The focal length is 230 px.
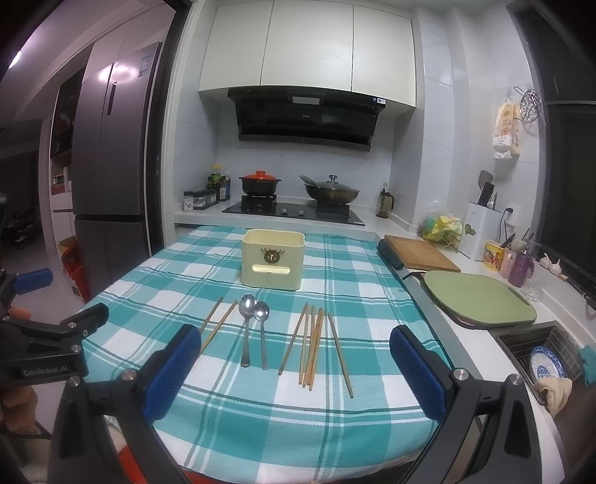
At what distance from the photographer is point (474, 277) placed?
1.873 feet

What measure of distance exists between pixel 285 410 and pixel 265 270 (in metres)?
0.363

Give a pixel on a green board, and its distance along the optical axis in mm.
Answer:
[481,298], 455 mm

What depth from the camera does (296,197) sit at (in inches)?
62.06

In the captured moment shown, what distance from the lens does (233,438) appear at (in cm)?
22.0

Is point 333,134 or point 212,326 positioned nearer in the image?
point 212,326

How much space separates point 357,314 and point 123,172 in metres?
1.329

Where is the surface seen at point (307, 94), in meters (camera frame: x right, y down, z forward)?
(0.070, -0.874, 0.994)

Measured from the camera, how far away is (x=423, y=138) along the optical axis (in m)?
0.912

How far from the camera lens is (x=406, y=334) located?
0.099m

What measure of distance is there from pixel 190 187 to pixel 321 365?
1.219m

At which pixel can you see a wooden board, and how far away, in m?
[425,254], 0.724 m

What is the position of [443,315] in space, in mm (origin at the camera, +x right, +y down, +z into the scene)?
(325, 126, 408)

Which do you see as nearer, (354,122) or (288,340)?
(288,340)

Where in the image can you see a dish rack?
(520, 347)

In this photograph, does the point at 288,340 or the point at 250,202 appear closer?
the point at 288,340

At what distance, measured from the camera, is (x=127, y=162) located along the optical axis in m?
0.925

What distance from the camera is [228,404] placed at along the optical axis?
0.268 metres

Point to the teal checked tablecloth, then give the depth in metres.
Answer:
(373,298), 0.585 metres

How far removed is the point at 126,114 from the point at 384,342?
153.1cm

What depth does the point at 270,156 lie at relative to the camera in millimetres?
1477

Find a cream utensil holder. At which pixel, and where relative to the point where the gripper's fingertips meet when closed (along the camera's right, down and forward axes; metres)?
(273,259), offset (-0.052, -0.032, 0.433)
